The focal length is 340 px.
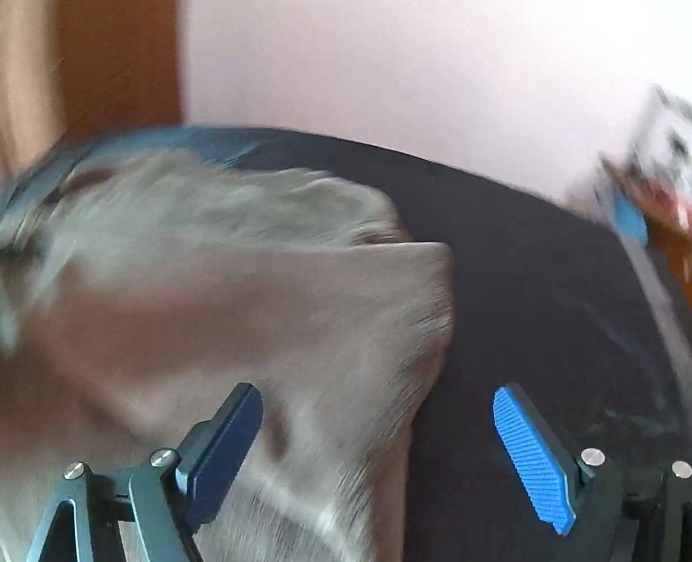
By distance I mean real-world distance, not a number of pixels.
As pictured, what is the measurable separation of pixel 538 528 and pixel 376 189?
377 millimetres

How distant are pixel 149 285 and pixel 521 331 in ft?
1.00

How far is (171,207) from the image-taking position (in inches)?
11.25

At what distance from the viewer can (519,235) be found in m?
0.37

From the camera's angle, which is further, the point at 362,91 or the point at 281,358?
the point at 362,91

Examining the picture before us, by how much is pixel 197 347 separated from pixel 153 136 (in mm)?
493

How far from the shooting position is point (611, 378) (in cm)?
23.9

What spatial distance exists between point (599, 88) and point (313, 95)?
132.0 centimetres

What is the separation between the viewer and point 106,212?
0.915 feet

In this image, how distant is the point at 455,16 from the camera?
1.04m

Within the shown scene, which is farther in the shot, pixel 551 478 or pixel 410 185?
pixel 410 185

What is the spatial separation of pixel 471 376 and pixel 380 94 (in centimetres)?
145.7

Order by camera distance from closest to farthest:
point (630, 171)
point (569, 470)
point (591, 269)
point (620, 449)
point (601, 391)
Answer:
point (569, 470) → point (620, 449) → point (601, 391) → point (591, 269) → point (630, 171)

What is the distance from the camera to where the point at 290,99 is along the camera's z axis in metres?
1.50

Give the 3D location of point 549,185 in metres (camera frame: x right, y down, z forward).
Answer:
(0.956, -0.468, 1.376)

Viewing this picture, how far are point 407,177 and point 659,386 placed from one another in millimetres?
396

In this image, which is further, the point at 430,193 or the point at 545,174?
the point at 545,174

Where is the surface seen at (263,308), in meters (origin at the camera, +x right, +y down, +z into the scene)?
(-0.053, 0.017, 0.215)

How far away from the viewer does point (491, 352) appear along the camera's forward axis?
256 millimetres

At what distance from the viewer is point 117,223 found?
0.27m

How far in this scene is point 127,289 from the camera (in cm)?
21.2

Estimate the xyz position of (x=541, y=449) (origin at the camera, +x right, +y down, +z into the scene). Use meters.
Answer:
(0.049, 0.043, 0.069)

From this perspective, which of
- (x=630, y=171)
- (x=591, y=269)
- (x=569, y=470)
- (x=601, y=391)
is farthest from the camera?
(x=630, y=171)
